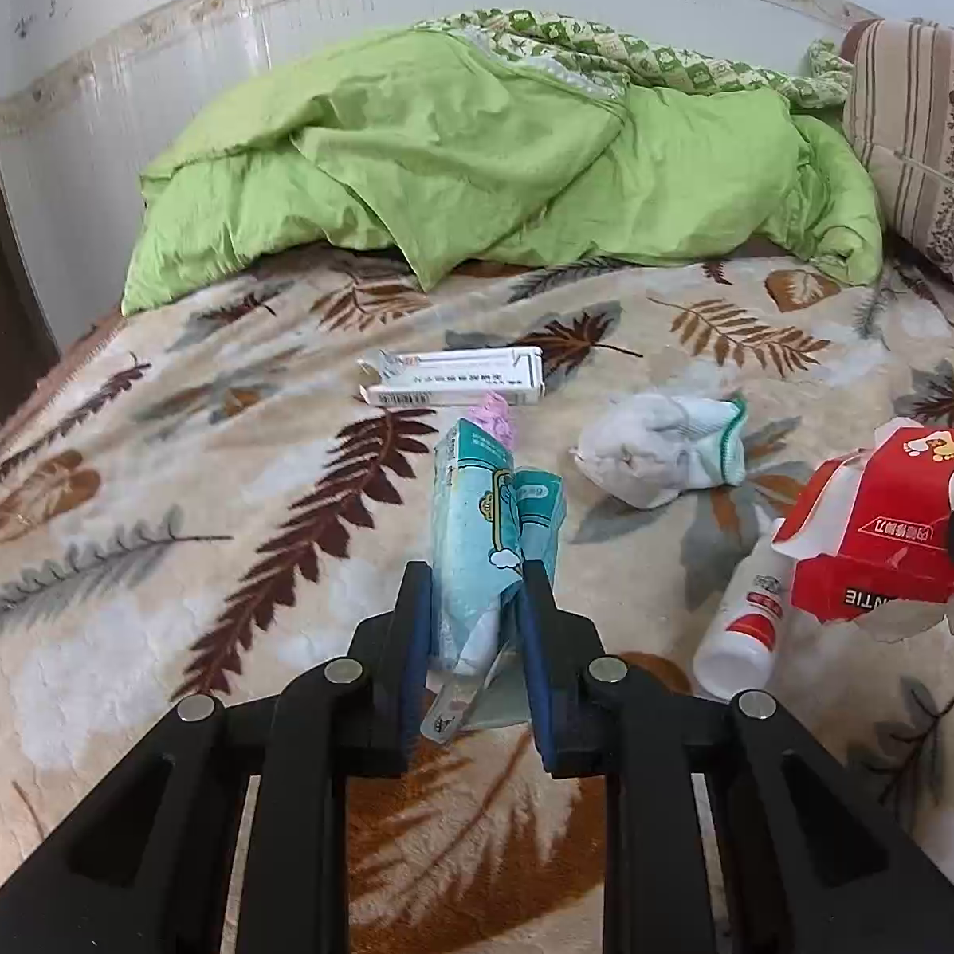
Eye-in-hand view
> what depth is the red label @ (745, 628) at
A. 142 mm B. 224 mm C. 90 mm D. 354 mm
A. 142 mm
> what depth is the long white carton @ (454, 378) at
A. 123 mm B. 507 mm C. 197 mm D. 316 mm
D. 316 mm
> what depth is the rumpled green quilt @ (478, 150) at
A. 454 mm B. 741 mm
A. 454 mm
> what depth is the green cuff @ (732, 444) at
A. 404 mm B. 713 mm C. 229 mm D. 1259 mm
C. 229 mm
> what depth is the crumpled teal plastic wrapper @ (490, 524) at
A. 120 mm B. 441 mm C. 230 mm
A. 120 mm
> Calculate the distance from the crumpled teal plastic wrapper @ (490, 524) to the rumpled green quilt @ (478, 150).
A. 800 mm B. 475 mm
B. 475 mm
